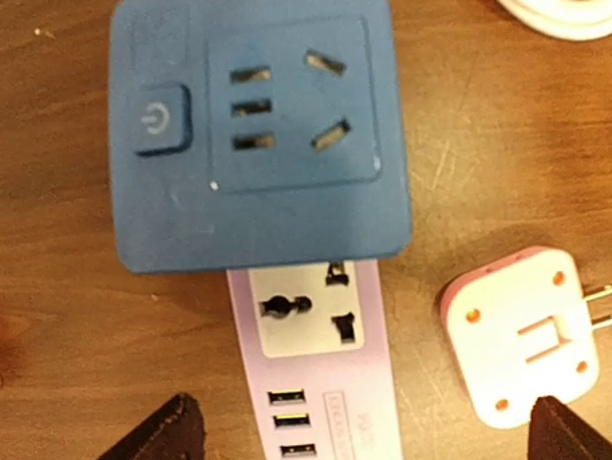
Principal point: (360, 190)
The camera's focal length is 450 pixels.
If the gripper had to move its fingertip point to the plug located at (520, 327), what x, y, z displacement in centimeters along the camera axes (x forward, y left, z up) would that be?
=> (6.3, -5.8, 0.2)
